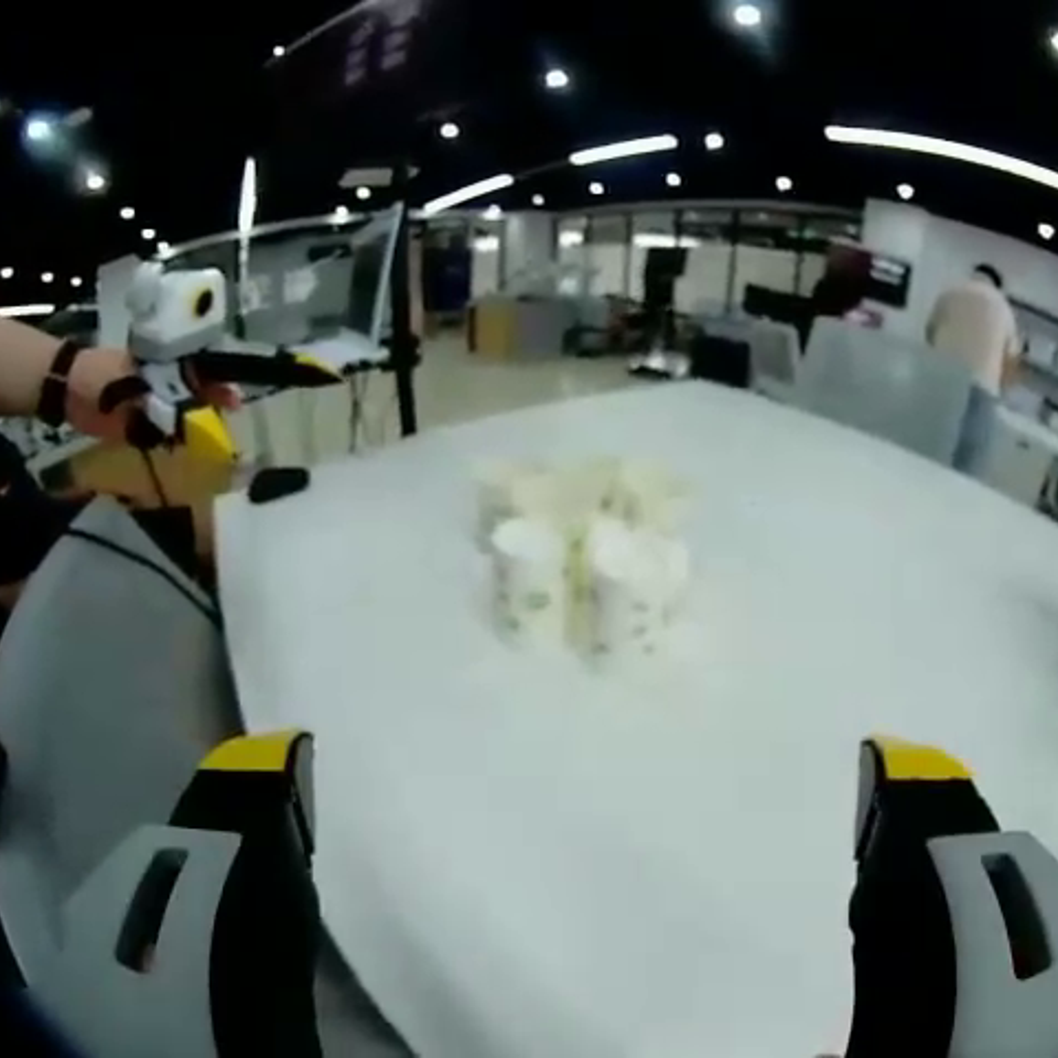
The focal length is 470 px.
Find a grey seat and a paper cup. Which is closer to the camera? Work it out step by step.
Grey seat: pixel (882, 384), depth ≈ 91.8 cm
Paper cup: pixel (530, 549), depth ≈ 31.7 cm
Depths: 31.7 < 91.8
Closer to the camera: paper cup
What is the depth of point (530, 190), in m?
4.915
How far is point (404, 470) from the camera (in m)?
0.633
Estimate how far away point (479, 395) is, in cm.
399.7
